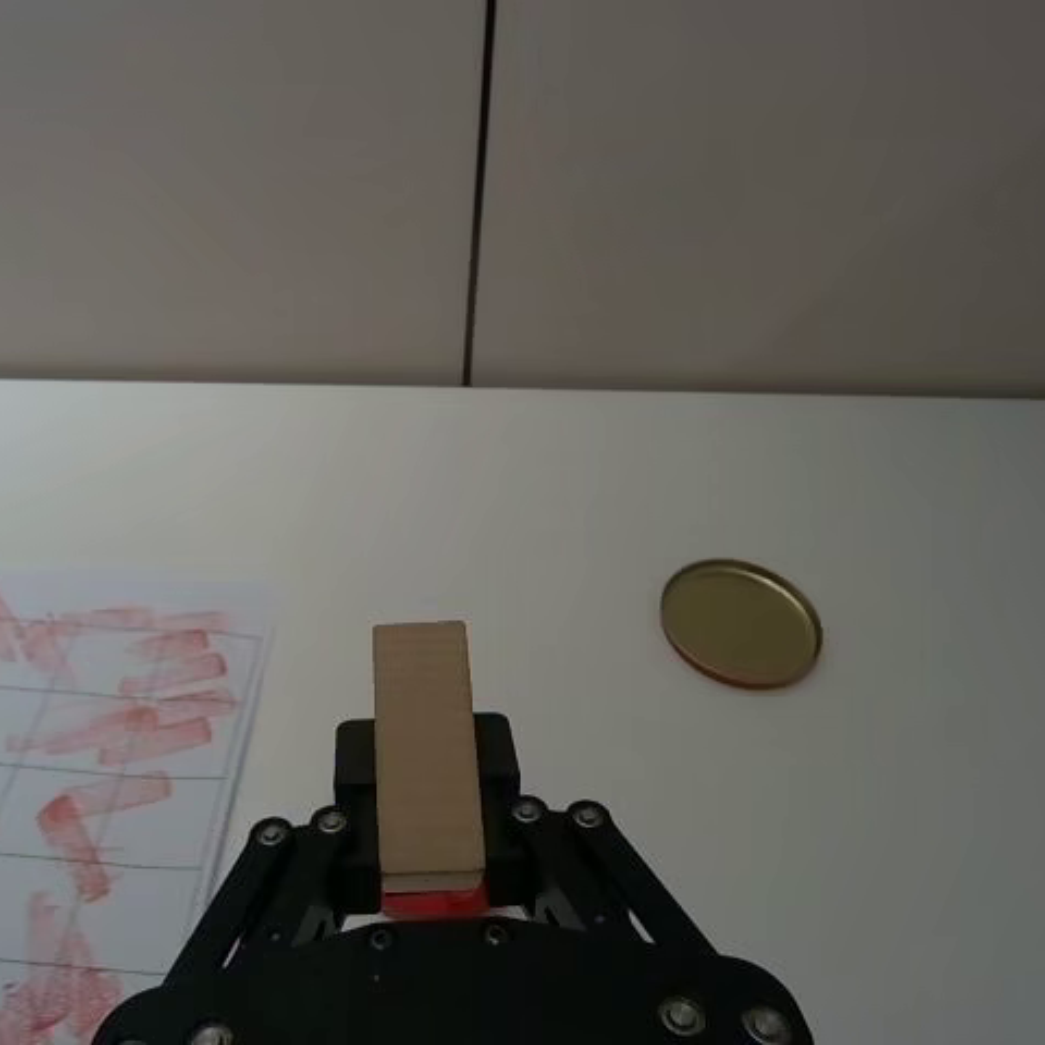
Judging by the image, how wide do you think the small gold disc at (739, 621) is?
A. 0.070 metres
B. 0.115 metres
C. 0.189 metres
A
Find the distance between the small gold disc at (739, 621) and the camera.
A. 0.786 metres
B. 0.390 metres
B
